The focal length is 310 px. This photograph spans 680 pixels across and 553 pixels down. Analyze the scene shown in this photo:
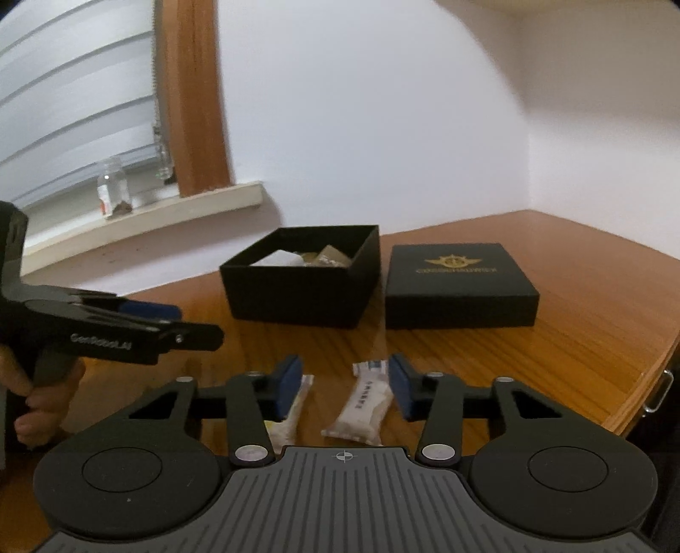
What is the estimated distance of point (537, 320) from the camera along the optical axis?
24.1 centimetres

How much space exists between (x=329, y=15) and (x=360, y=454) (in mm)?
521

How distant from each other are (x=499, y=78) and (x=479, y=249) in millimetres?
429

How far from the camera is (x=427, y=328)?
255 millimetres

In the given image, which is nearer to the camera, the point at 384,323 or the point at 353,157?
the point at 384,323

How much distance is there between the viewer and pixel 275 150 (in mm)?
407

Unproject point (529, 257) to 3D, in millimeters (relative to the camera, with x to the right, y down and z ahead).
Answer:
(240, -33, 366)

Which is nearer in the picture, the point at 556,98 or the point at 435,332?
the point at 435,332

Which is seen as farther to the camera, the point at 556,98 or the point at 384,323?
the point at 556,98

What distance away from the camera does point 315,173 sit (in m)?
0.44

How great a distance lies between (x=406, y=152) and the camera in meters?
0.47

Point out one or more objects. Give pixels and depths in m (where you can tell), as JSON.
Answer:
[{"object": "small glass bottle", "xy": [114, 188]}, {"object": "open black box", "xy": [304, 276], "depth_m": 0.257}, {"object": "windowsill", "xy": [140, 220], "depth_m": 0.341}]

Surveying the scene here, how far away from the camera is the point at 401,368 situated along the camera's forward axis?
0.11 meters

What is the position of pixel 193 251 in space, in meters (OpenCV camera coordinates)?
(-0.215, -0.044, 0.415)

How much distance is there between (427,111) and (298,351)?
0.43 meters

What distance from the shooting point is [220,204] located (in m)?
0.37

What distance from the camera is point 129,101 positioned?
35.0cm

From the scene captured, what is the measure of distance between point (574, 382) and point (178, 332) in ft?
0.85
